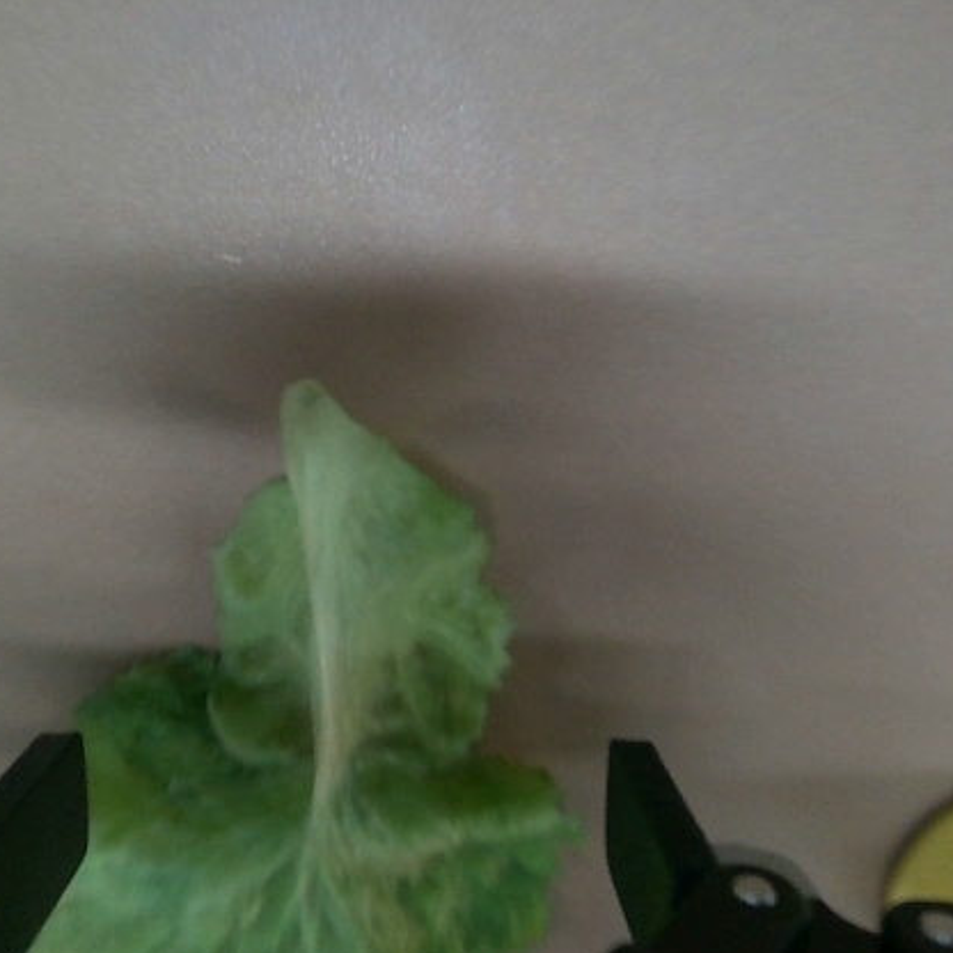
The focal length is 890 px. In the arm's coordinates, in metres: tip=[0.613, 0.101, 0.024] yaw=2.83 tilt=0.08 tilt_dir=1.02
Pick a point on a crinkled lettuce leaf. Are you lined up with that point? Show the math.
Crinkled lettuce leaf: pixel (326, 754)
Where the gripper would land: (358, 733)
Error right in the image: about -0.007 m
Error up in the image: about -0.004 m
Image right, in the arm's axes = (cos(yaw), sin(yaw)) = (cos(2.83), sin(2.83)) = (-0.952, 0.307)
Image up, in the arm's axes = (-sin(yaw), cos(yaw)) = (-0.307, -0.952)
Move = error right * image right + error up * image up = -0.007 * (-0.952, 0.307) + (-0.004) * (-0.307, -0.952) = (0.008, 0.002) m
Goal = tip + move = (0.613, 0.101) + (0.008, 0.002) = (0.621, 0.103) m
Distance to move = sqrt(0.008^2 + 0.002^2) = 0.008 m
Lined up (within 0.02 m)? 0.008 < 0.02, so yes
